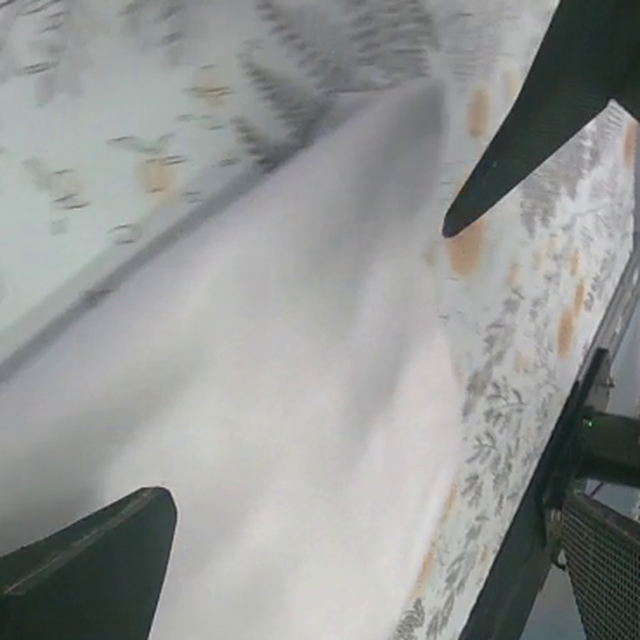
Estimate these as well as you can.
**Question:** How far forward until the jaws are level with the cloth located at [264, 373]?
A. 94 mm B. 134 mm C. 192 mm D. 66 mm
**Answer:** D.

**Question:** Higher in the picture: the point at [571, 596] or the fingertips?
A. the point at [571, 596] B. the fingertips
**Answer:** B.

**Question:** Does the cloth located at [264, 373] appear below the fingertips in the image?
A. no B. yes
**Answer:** A.

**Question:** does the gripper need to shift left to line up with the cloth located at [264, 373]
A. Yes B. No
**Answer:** A.

